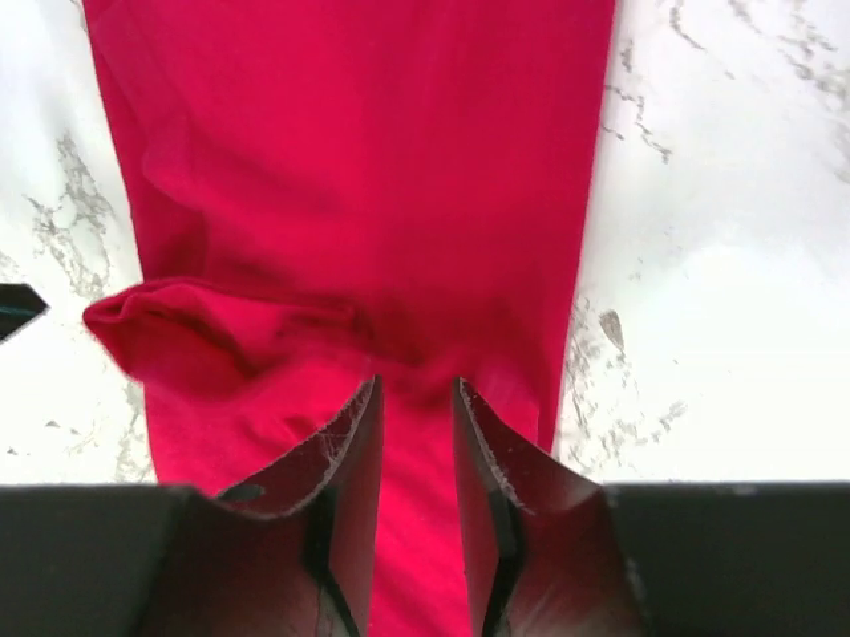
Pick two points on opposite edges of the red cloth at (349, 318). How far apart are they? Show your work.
Physical size ≈ 20.2 cm
Opposite edges: (85, 318), (567, 318)
Size in pixels = 567 − 85 = 482 px
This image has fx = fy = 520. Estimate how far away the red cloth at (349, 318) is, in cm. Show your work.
Depth = focal length × physical size / size in pixels = 520 × 20.2 / 482 = 21.8 cm
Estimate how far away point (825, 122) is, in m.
0.152
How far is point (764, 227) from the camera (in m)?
0.165
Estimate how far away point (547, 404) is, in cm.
20.5
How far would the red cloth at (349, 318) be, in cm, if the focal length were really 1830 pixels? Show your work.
Depth = focal length × physical size / size in pixels = 1830 × 20.2 / 482 = 76.7 cm
